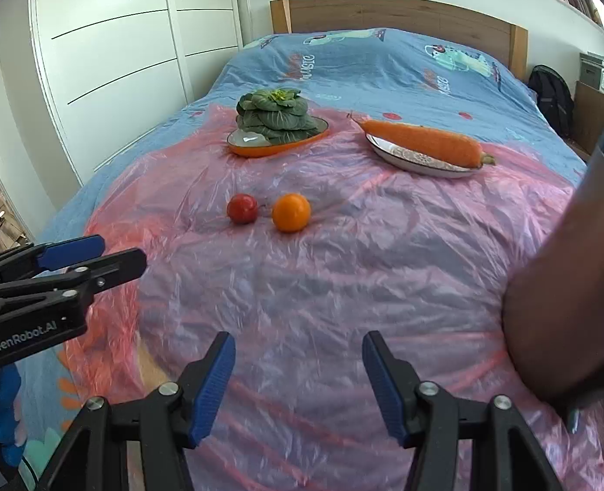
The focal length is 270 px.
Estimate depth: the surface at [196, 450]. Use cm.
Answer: 12.1
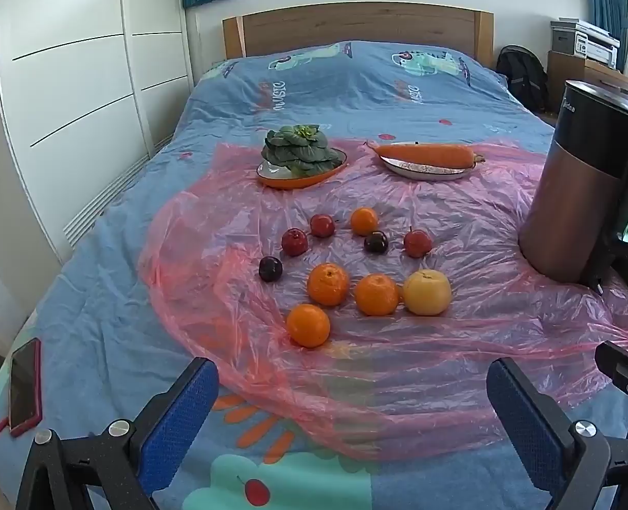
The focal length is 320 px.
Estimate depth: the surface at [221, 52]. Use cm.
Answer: 159.7
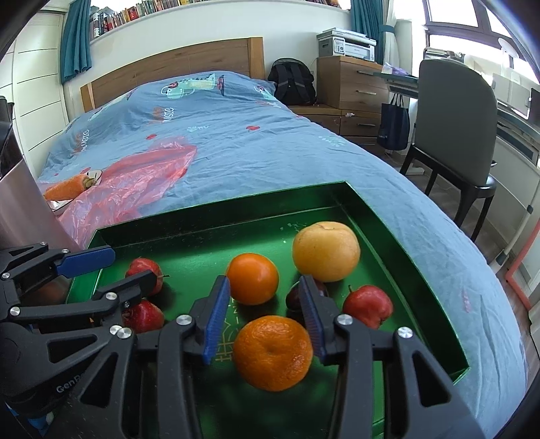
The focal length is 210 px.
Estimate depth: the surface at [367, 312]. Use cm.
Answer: 11.2
